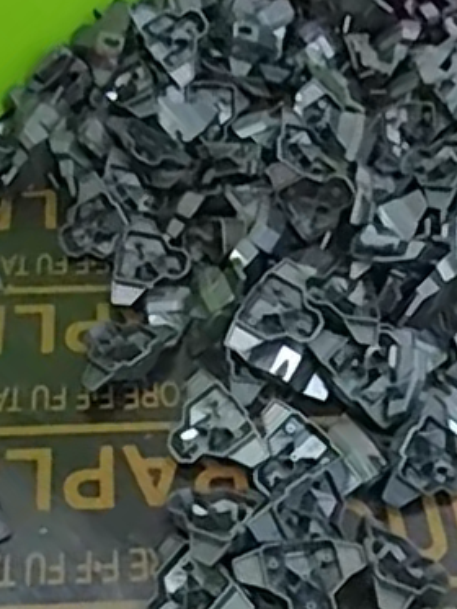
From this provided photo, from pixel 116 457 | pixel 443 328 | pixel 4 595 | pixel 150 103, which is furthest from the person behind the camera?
pixel 150 103

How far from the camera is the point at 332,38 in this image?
2.187 ft

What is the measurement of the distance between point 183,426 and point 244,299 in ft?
0.254

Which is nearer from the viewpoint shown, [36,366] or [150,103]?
[36,366]

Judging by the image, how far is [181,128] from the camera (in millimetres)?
613

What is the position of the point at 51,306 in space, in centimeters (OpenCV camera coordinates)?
(-10.7, 0.1, 54.6)

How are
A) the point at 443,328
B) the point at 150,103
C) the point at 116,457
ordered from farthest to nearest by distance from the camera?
the point at 150,103, the point at 443,328, the point at 116,457

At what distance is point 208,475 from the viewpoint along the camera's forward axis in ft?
1.601

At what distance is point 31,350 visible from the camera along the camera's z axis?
0.527m

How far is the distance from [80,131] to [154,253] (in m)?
0.098

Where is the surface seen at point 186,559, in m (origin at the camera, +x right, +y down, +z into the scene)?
(-0.020, 0.123, 0.443)

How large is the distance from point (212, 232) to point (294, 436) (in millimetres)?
146

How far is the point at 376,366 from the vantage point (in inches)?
20.34

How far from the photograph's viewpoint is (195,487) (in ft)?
1.568

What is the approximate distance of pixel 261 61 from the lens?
2.159 ft

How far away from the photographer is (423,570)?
1.508 ft

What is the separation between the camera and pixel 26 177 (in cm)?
59.0

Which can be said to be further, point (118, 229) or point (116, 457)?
point (118, 229)

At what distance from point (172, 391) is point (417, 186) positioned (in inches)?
8.04

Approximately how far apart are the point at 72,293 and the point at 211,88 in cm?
18.7

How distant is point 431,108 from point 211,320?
23.6 centimetres

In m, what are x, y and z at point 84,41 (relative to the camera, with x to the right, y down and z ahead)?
(-0.101, -0.184, 0.632)

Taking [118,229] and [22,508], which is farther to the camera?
[118,229]
